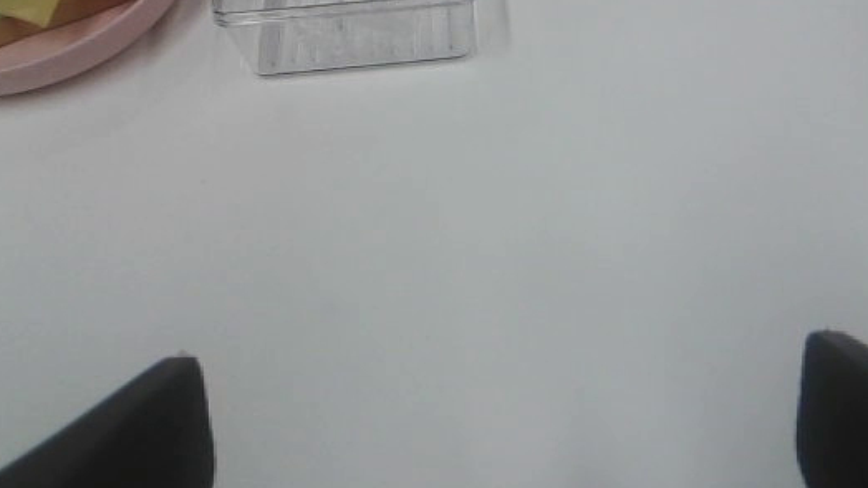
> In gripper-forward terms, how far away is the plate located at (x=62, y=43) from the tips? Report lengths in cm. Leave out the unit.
37
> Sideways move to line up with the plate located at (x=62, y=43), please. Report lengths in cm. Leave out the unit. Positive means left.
23
